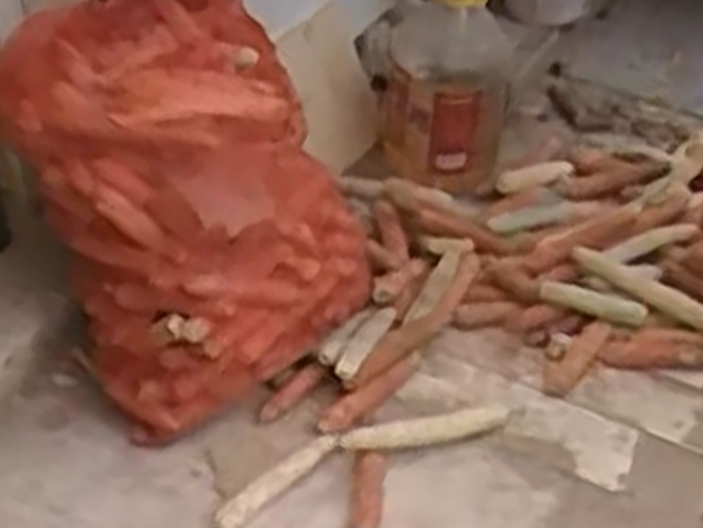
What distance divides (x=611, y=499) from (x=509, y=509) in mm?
129

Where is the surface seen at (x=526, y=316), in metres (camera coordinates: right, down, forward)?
(0.217, 0.065, 1.677)

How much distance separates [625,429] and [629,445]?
2.5cm

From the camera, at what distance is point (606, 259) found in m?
1.69

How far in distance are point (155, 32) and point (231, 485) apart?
52.9 centimetres

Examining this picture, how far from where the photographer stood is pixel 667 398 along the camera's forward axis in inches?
63.37

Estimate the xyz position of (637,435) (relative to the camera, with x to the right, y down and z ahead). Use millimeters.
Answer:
(327, 195, 1555)

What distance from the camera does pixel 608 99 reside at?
2.04m

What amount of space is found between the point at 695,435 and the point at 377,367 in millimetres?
379

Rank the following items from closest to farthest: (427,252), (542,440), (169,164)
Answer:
(169,164) → (542,440) → (427,252)

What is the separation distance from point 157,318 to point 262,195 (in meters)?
0.18

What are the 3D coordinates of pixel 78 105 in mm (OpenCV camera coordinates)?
(-293, -171, 1440)

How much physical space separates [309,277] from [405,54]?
56.0 centimetres

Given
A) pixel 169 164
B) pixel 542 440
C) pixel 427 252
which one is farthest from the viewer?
pixel 427 252

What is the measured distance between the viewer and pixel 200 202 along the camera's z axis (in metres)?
1.41

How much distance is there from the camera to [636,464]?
1.55 m

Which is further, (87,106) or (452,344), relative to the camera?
(452,344)

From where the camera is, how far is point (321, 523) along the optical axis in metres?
1.47

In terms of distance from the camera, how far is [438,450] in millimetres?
1509

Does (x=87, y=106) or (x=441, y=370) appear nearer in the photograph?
(x=87, y=106)

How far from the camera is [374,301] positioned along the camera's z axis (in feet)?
5.41

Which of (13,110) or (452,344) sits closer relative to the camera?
(13,110)

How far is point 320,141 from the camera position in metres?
1.85
